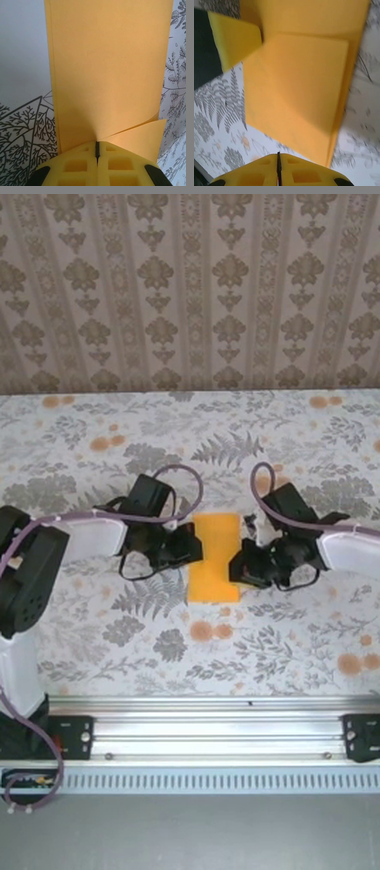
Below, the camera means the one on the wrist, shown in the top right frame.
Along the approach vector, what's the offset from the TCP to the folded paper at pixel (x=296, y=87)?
4 centimetres.
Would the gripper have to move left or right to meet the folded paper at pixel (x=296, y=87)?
Right.
